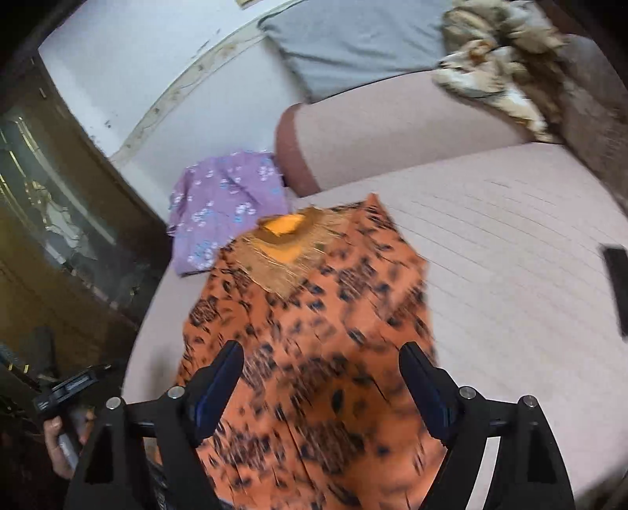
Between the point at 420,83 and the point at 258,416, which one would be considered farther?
the point at 420,83

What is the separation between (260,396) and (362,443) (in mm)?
157

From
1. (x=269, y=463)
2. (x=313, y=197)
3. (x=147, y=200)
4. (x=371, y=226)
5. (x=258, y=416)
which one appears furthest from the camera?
(x=147, y=200)

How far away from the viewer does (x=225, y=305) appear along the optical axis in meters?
0.447

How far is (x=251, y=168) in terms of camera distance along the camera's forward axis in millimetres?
653

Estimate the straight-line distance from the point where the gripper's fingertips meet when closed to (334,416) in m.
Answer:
0.164

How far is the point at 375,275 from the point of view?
0.320 metres

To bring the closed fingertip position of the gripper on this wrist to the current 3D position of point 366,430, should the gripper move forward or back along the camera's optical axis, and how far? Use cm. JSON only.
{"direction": "forward", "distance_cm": 8.0}

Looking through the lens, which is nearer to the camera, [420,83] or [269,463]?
[269,463]

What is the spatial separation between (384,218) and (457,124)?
351 mm

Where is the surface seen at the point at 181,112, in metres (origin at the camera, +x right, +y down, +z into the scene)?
(-0.566, -0.684, 0.718)

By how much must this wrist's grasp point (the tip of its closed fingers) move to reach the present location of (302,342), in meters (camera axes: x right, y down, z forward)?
(-0.022, 0.058, 0.206)

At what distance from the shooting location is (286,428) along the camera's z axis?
0.833ft

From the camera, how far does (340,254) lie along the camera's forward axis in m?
0.380

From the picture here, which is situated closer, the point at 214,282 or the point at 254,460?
the point at 254,460

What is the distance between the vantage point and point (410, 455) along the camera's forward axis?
167 millimetres

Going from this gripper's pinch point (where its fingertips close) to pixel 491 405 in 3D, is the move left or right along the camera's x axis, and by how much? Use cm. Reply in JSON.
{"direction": "right", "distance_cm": 6.1}

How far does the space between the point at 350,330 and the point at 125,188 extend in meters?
1.282

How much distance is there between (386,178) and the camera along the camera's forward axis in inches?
21.35

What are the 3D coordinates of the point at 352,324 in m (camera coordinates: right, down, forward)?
(0.046, 0.063, 0.309)

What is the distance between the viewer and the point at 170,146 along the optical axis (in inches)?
33.18

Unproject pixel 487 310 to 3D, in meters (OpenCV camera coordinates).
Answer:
(0.214, 0.043, 0.248)

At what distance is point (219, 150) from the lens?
86.4cm

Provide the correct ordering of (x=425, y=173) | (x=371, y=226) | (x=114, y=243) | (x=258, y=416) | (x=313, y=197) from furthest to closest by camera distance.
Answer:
(x=114, y=243)
(x=313, y=197)
(x=425, y=173)
(x=371, y=226)
(x=258, y=416)

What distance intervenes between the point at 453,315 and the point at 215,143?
1.023 meters

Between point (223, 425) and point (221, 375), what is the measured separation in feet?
0.938

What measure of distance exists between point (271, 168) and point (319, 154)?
5.64 inches
